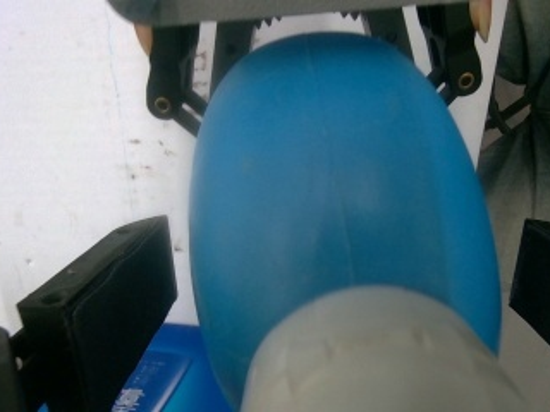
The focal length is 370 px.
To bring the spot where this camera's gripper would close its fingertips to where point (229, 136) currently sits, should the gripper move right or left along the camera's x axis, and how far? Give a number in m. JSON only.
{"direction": "left", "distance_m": 0.028}

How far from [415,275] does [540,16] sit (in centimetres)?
41.8

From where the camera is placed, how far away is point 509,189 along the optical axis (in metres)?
0.420

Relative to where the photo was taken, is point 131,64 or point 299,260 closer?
point 299,260

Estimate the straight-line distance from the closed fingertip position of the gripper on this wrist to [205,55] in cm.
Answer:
23.6

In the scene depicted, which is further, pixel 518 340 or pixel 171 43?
pixel 518 340

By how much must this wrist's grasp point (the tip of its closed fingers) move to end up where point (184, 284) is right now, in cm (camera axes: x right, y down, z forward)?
(-10.5, 6.8, 25.4)

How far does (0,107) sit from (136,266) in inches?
13.49

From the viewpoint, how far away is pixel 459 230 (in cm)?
6.8

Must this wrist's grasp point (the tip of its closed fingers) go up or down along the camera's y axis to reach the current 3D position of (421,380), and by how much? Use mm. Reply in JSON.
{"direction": "down", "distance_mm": 16}

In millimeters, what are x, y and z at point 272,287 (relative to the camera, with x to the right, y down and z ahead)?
(0, 14, 66)

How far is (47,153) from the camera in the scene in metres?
0.346

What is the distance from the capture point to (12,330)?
0.420 m

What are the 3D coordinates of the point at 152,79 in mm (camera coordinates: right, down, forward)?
(-38, -39, 118)

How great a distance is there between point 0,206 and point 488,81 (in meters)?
0.444

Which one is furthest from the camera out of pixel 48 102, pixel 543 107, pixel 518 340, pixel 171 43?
pixel 518 340

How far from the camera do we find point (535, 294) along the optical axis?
8.1cm

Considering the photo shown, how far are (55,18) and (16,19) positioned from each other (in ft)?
0.107

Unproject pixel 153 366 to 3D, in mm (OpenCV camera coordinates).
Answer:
(-102, 136, 324)

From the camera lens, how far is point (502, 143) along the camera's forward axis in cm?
44.8

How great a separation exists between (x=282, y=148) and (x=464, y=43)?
0.077 meters

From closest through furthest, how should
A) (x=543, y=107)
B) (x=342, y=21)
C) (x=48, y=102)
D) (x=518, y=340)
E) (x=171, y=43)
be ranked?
(x=171, y=43)
(x=342, y=21)
(x=48, y=102)
(x=543, y=107)
(x=518, y=340)

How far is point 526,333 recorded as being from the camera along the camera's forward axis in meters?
1.030

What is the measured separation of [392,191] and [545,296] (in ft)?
0.148

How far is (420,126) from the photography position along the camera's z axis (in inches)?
2.86

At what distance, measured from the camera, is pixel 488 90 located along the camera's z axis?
27.7 cm

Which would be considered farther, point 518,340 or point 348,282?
point 518,340
